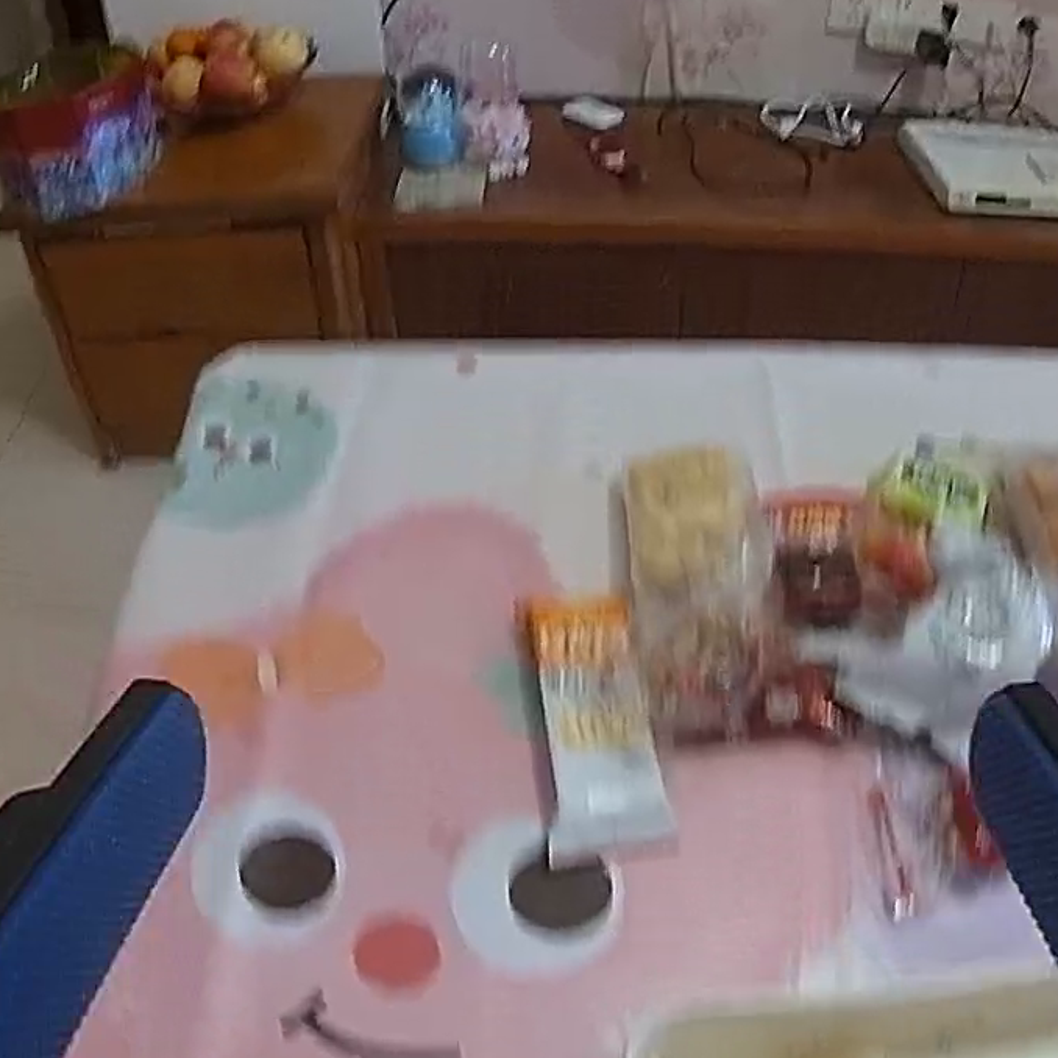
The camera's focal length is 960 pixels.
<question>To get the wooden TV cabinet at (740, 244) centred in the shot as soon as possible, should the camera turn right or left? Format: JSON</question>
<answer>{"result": "right"}</answer>
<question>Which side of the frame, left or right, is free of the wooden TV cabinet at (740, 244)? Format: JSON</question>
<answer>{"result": "left"}</answer>
